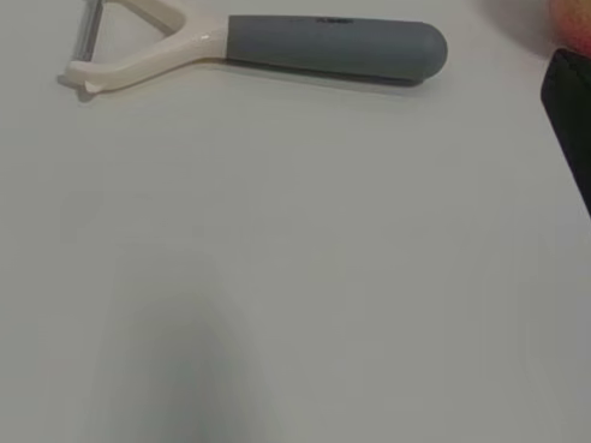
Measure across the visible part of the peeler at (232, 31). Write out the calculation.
True size ≈ 13.4 cm
Endpoints: (78, 37), (427, 24)
Apparent size = √((427 - 78)² + (37 - 24)²) = 349 px
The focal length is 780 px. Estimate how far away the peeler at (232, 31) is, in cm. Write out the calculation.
Distance = focal length · true size / apparent size = 780 · 13.4 / 349 = 29.9 cm
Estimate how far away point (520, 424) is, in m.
0.199
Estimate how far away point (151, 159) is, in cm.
25.8
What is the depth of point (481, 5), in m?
0.353
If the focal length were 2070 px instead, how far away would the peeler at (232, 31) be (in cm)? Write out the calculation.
Distance = focal length · true size / apparent size = 2070 · 13.4 / 349 = 79.5 cm
